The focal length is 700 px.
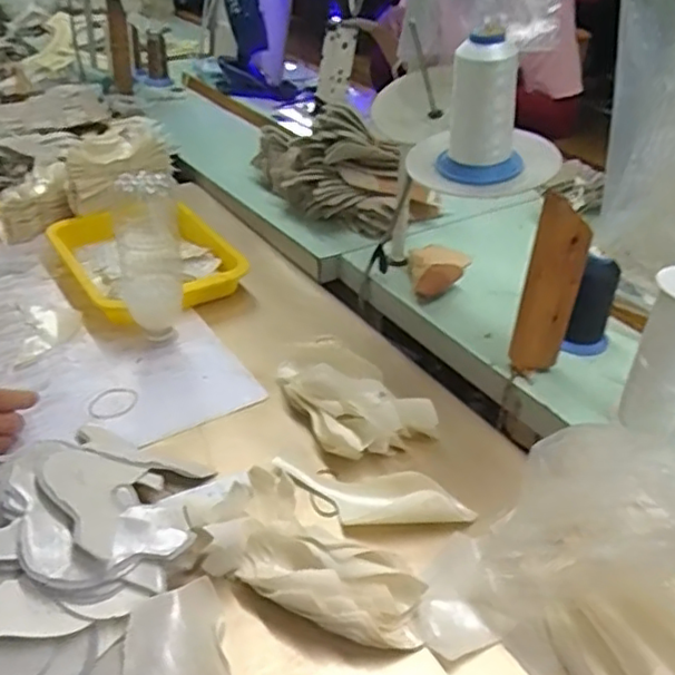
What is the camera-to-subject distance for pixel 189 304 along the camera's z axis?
82.3cm

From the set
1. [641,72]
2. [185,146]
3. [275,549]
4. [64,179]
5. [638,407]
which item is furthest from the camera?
[185,146]

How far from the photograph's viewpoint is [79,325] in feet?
2.621

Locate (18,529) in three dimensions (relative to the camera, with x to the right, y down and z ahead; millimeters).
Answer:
(-229, 138, 503)

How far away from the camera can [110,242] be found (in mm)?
927

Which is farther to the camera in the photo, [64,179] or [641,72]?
[64,179]

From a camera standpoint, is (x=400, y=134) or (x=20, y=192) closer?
(x=400, y=134)

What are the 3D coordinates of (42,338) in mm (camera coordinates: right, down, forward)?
(-330, 1, 783)

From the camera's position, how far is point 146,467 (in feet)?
1.975

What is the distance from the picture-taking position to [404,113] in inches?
27.03

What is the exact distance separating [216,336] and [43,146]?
45.2 cm

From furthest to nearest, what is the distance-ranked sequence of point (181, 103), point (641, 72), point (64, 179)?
point (181, 103) > point (64, 179) > point (641, 72)

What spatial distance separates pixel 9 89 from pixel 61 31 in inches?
10.23

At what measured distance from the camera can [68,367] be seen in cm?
75.2

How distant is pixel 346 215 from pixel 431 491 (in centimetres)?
46.2

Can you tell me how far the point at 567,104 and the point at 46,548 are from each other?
1168mm

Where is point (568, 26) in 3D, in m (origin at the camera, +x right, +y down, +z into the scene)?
(0.423, -0.569, 1.279)

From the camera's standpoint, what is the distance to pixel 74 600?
0.482 metres

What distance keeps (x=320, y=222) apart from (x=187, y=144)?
35.1 centimetres

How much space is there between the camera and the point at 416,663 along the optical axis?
0.503m

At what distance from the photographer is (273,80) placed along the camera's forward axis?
1348mm

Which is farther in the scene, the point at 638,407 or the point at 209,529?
the point at 638,407

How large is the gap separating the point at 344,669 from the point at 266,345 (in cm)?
38.5
